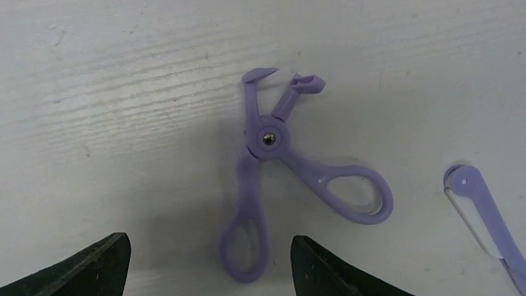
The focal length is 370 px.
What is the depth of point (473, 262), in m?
0.186
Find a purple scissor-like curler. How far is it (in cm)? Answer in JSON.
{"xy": [270, 150], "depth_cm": 15.4}
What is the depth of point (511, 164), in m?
0.176
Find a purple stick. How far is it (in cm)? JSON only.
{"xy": [489, 224], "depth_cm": 18.2}
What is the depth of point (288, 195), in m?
0.174
